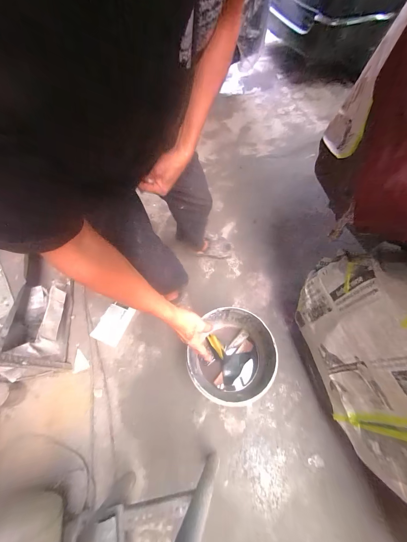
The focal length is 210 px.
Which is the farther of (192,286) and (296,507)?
(192,286)

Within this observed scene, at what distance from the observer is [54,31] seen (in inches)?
10.82

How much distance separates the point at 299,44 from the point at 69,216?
2765mm

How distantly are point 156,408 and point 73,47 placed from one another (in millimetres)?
1145

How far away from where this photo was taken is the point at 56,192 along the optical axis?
33.0cm

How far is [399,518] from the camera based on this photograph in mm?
810

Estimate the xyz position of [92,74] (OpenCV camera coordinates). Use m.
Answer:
(-0.164, -0.293, 0.318)

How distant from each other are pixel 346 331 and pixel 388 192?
392 millimetres

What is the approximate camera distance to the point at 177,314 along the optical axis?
471mm

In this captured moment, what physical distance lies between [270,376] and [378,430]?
32.9 centimetres

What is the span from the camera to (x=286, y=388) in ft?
3.119

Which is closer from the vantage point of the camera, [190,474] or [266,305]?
[190,474]

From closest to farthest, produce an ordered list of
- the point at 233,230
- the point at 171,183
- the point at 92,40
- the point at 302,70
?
the point at 92,40, the point at 171,183, the point at 233,230, the point at 302,70

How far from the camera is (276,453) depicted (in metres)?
0.855

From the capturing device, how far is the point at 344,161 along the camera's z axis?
2.095ft

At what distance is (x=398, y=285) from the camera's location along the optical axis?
19.65 inches

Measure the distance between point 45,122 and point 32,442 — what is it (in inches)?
47.27

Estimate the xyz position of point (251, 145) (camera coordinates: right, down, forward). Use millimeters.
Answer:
(379, -997, 1698)

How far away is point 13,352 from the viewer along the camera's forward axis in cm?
83.1

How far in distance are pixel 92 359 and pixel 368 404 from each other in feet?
3.604

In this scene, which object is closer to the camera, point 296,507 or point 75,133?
point 75,133

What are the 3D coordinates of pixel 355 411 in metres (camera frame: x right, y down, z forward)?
(0.493, 0.455, 0.694)

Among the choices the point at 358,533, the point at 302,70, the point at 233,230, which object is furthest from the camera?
the point at 302,70
